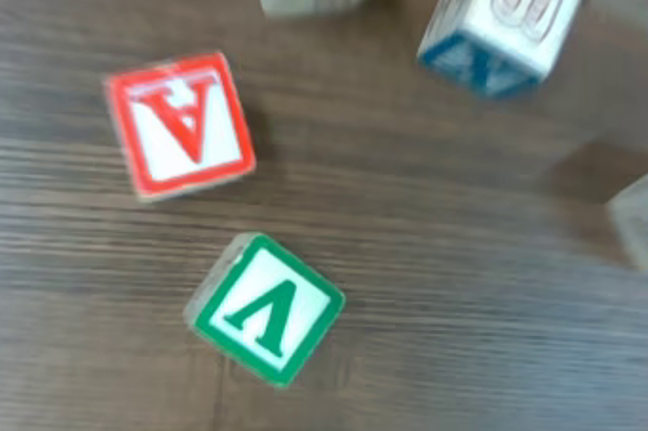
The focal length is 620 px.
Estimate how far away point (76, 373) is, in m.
0.178
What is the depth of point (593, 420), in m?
0.215
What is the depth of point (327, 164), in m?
0.190
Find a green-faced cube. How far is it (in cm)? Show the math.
Location: (263, 310)
Edges: (230, 354), (299, 260)
Size in pixels = sqrt((299 - 230)^2 + (354 - 260)^2) = 117 px
Physical size ≈ 2.9 cm
Distance from the camera = focal length * physical size / size in pixels = 620 * 2.9 / 117 = 15.4 cm
